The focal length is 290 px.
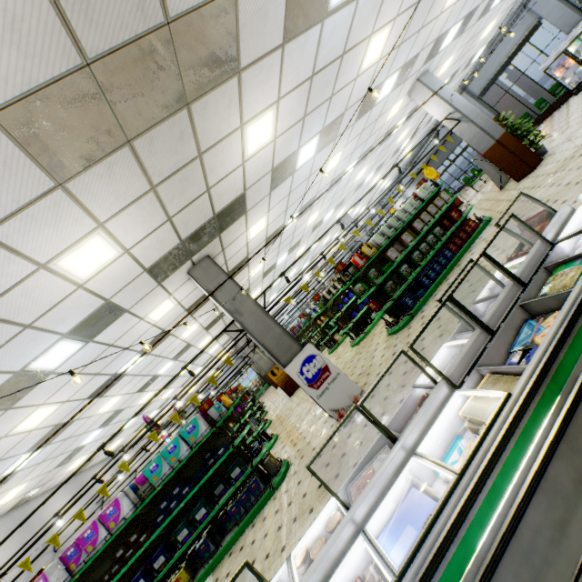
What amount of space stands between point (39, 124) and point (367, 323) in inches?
429

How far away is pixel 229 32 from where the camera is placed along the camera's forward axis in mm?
3418

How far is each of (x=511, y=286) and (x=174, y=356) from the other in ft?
38.7

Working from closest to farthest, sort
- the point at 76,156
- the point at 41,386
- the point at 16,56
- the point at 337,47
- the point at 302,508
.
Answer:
the point at 16,56 < the point at 76,156 < the point at 302,508 < the point at 337,47 < the point at 41,386

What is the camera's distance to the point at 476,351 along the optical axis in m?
2.44

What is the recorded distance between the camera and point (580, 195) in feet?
17.3

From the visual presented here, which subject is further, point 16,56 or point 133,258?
point 133,258

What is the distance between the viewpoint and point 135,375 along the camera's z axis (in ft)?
32.5

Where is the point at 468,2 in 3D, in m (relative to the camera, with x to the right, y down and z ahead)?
(5.27, -8.56, 8.62)

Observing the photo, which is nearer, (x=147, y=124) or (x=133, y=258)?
(x=147, y=124)

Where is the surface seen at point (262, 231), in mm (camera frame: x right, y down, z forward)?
(-910, -1892, 9242)

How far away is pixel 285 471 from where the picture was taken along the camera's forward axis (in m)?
6.62

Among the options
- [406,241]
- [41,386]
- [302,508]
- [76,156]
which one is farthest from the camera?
[406,241]

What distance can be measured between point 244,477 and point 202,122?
6.80 metres

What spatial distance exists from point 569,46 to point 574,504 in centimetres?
2057

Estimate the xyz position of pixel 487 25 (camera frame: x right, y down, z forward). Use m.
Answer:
(8.32, -11.21, 12.30)

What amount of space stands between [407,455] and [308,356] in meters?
4.39

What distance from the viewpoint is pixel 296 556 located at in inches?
94.0

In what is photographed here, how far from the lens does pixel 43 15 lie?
2162 millimetres

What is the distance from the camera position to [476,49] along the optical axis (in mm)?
13930

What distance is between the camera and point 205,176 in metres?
5.04

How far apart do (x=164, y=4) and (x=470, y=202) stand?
1724cm

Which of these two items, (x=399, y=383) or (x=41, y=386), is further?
(x=41, y=386)
